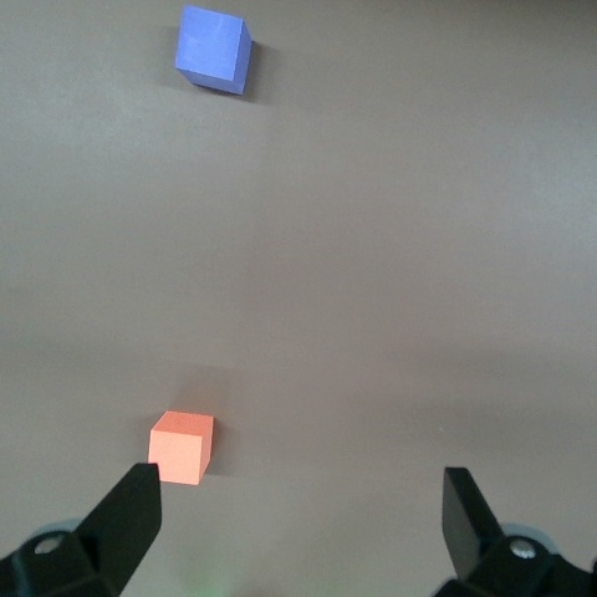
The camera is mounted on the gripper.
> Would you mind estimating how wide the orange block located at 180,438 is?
74 millimetres
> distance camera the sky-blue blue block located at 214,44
481 millimetres
